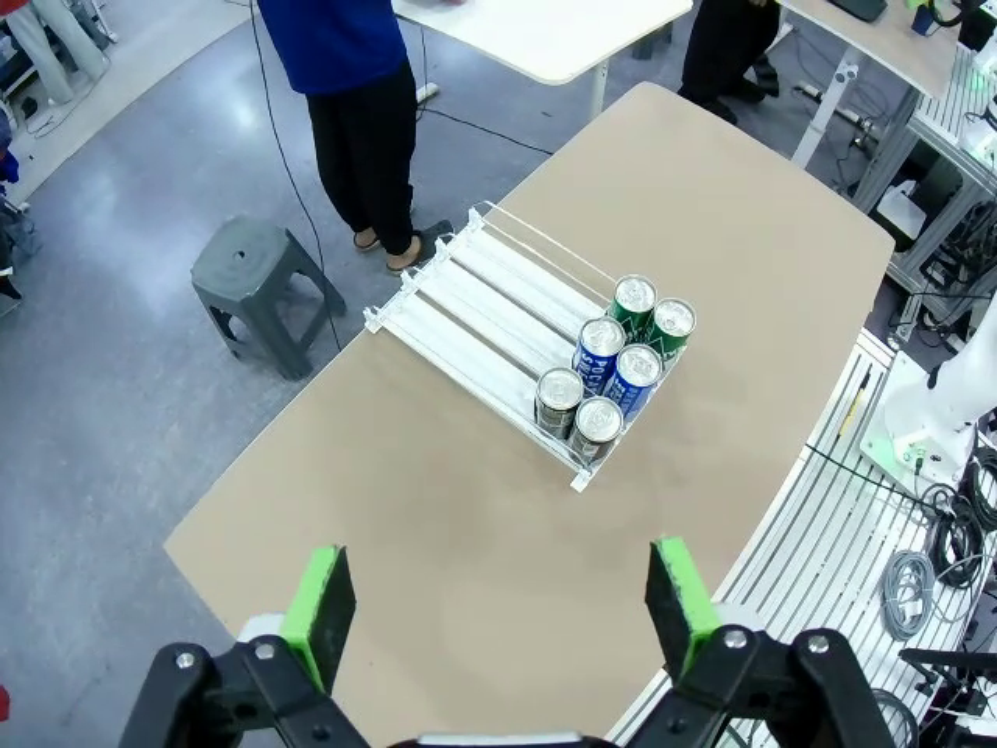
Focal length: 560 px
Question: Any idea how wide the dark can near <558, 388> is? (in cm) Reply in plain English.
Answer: About 4.6 centimeters.

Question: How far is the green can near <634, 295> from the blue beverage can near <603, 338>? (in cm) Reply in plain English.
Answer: That's roughly 7.1 centimeters.

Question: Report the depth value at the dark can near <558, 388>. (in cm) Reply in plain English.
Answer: Looks like 61.4 centimeters.

